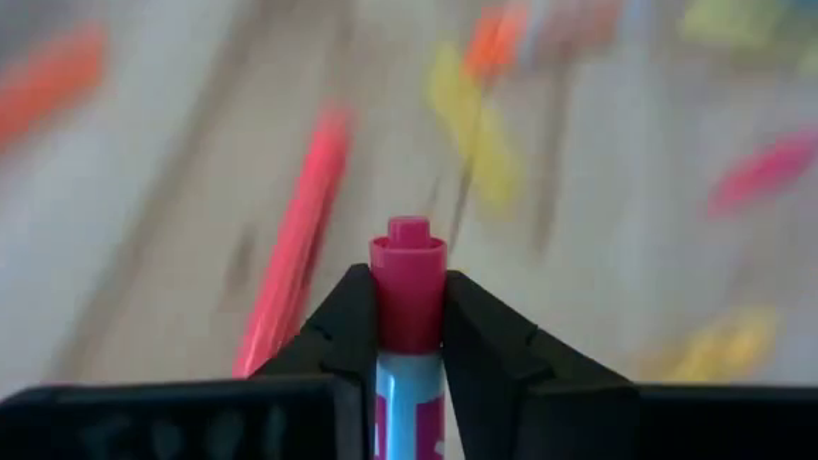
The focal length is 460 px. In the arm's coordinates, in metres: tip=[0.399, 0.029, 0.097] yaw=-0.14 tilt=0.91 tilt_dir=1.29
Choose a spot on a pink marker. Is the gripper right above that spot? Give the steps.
Pink marker: pixel (408, 290)
Where the gripper would land: (414, 289)
Error right in the image ≈ -0.005 m
Error up in the image ≈ -0.007 m
Image right, in the arm's axes = (cos(yaw), sin(yaw)) = (cos(-0.14), sin(-0.14)) = (0.990, -0.140)
Image up, in the arm's axes = (-sin(yaw), cos(yaw)) = (0.140, 0.990)
Move = error right · image right + error up · image up = -0.005 · (0.990, -0.140) + (-0.007) · (0.140, 0.990) = (-0.006, -0.006) m
Target = tip + move = (0.399, 0.029) + (-0.006, -0.006) = (0.393, 0.023) m
Distance to move = √((-0.006)² + (-0.006)²) = 0.008 m
Lined up (within 0.02 m)? 0.008 < 0.02, so yes
